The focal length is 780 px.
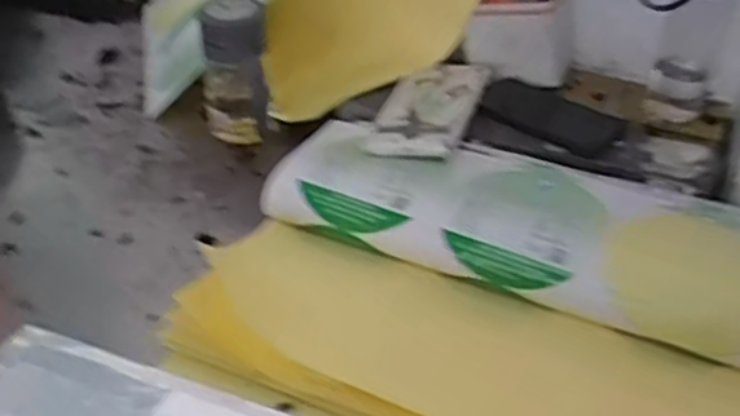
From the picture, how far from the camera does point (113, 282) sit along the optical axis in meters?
0.774

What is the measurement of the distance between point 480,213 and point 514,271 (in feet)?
0.248

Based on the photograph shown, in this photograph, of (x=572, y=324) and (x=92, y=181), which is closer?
(x=572, y=324)

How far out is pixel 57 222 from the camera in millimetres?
839

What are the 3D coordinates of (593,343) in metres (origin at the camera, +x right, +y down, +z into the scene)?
(0.202, 0.122, 0.704)

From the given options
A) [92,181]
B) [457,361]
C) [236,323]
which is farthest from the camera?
[92,181]

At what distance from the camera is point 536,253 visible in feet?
2.393

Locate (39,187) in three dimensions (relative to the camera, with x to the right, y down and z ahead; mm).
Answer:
(-376, -23, 885)

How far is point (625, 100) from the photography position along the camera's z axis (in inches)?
41.20

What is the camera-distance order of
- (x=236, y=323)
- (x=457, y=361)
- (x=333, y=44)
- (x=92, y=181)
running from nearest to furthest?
1. (x=236, y=323)
2. (x=457, y=361)
3. (x=92, y=181)
4. (x=333, y=44)

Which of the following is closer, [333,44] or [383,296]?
[383,296]

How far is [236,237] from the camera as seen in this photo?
837 mm

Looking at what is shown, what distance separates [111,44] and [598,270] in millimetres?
835

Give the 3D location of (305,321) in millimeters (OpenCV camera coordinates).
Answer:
(-63, 112, 768)

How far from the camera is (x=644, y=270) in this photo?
2.339 ft

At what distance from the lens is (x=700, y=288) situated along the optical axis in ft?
2.306

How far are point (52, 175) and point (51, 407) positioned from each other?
361 mm

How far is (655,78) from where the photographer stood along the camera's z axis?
102.6 cm

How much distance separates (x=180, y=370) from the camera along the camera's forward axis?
0.667 m

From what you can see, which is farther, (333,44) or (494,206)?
(333,44)

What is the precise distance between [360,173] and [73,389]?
1.159 feet

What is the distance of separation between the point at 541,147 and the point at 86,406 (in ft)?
1.858

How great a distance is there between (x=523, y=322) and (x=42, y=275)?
0.474 metres
